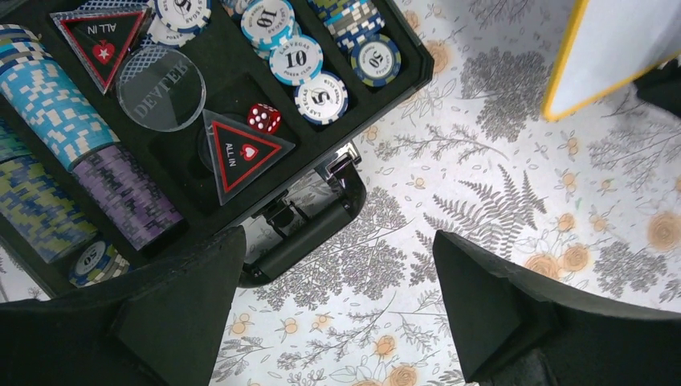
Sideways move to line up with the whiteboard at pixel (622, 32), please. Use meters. right by 0.205m
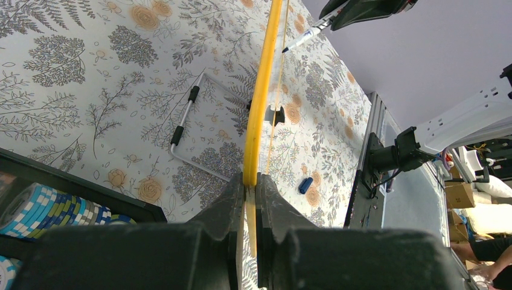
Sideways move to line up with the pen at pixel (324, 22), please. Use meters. right by 0.069m
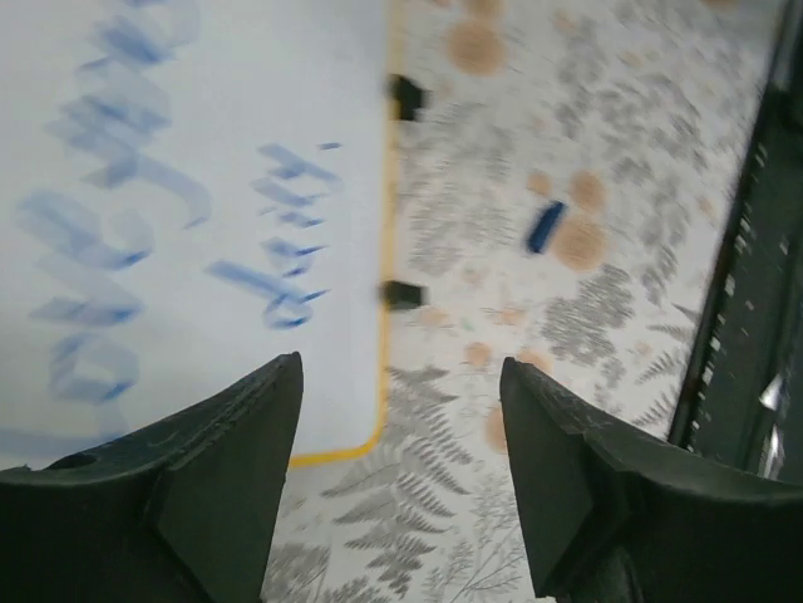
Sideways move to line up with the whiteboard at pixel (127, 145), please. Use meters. left by 0.111m
